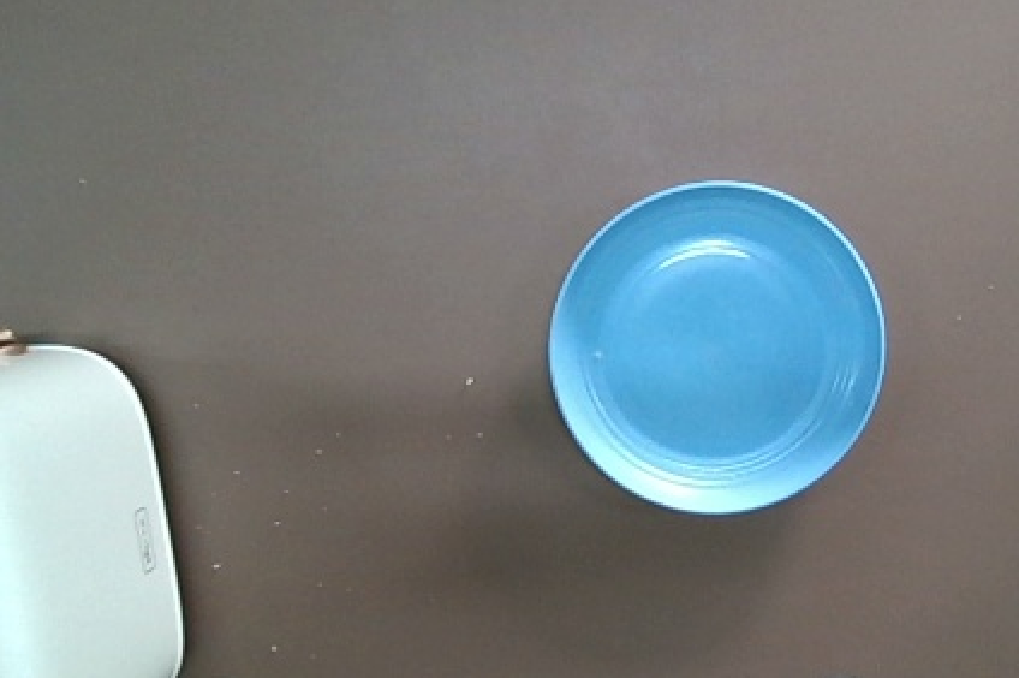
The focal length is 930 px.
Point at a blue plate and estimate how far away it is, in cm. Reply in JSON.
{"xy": [717, 342], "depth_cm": 56.7}
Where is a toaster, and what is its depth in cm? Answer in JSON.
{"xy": [1, 462], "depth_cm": 42.6}
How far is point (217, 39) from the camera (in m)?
0.543
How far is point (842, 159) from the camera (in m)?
0.562
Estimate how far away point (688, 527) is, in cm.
58.9
